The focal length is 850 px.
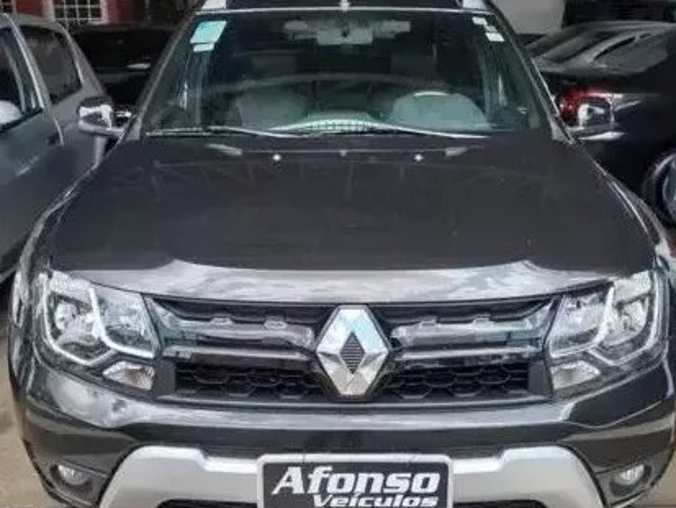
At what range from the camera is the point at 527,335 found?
6.48 feet

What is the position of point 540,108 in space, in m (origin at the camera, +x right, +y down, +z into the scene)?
(0.74, -0.52, 3.11)

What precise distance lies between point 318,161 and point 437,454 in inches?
41.0

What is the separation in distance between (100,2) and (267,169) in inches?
489

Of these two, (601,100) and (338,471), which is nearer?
(338,471)

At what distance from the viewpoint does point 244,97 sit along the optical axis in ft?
10.1

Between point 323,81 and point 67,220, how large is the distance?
1.21 metres

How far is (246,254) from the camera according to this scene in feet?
6.60

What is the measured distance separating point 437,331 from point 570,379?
1.13 ft

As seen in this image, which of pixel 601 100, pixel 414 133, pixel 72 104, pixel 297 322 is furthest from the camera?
pixel 72 104

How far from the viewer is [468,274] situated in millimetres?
1951

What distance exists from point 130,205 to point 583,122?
1.92 metres

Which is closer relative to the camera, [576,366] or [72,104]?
[576,366]

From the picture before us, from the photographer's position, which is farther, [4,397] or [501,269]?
[4,397]

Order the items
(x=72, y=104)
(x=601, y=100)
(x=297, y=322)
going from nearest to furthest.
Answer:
(x=297, y=322), (x=601, y=100), (x=72, y=104)

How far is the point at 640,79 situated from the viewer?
19.4 ft

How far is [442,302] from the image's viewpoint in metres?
1.93

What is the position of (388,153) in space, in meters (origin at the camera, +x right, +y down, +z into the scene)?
(0.16, -0.32, 2.70)

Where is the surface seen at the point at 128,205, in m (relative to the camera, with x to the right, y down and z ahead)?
(-0.57, -0.13, 2.33)

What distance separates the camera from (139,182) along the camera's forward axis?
8.21 feet

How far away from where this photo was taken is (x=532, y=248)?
2056 millimetres

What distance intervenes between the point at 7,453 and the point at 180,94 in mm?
1483

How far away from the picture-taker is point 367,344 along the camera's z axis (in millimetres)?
1919
